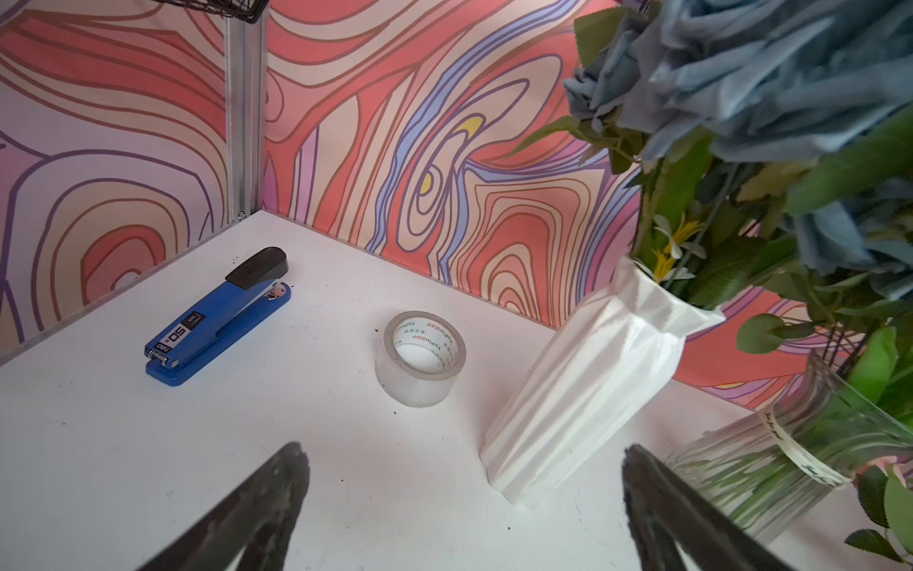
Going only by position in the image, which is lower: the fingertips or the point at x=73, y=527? The point at x=73, y=527
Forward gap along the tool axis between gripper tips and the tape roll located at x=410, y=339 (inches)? 10.5 inches
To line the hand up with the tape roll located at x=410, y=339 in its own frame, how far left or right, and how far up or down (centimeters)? Left: 6.1 centimeters / down: 15.8 centimeters
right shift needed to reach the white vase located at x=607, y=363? Yep
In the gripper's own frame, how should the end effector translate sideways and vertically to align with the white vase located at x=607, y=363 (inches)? Right: 3.8 inches / down: 1.9 inches
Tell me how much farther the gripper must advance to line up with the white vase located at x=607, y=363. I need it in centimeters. 9.8 centimeters
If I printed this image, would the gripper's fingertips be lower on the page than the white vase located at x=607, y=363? Yep
